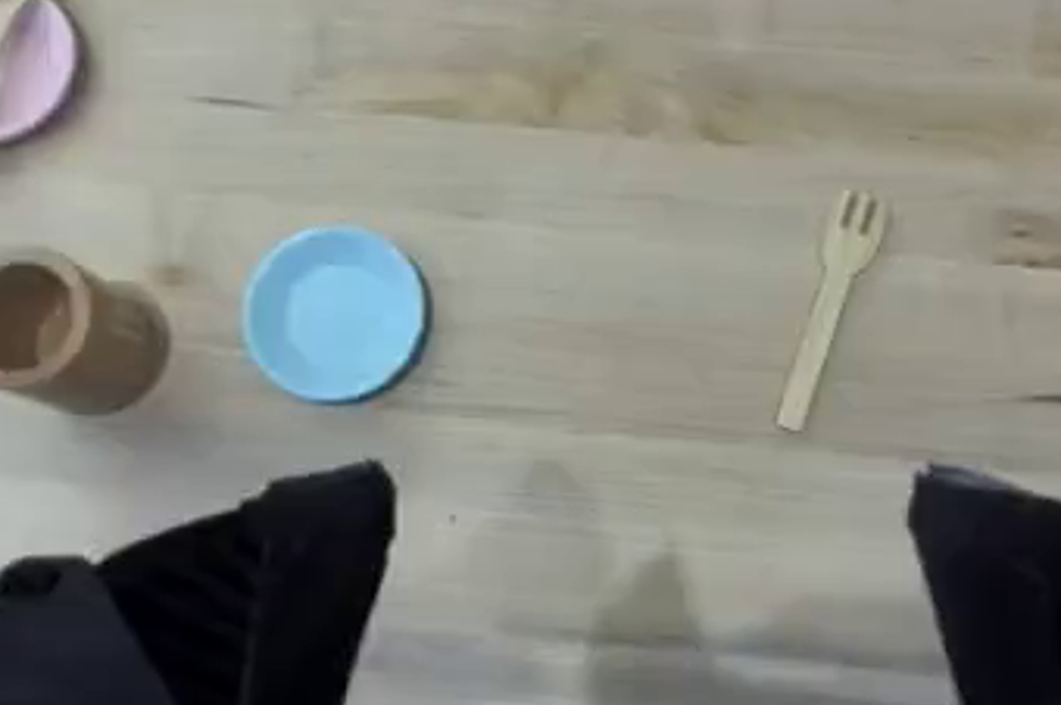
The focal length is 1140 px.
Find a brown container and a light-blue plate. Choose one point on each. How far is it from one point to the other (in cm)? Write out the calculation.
Brown container: pixel (60, 332), depth ≈ 48.1 cm
Light-blue plate: pixel (338, 307), depth ≈ 50.0 cm
Offset across the image ≈ 11.3 cm
Depth offset = 50.0 - 48.1 = 1.9 cm
Total distance = √(offset across the image² + depth offset²) = √(11.3² + 1.9²) = 11.5 cm
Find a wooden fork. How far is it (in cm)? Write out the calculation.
Location: (859, 226)
Edge pixels: (777, 419), (870, 197)
Apparent size = √((870 - 777)² + (419 - 197)²) = 241 px
True size ≈ 10.9 cm
Distance = focal length × true size / apparent size = 1140 × 10.9 / 241 = 51.6 cm
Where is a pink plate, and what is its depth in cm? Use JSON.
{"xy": [42, 54], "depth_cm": 52.2}
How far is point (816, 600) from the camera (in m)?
0.48
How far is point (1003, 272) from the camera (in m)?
0.50
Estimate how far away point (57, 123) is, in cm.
52.3
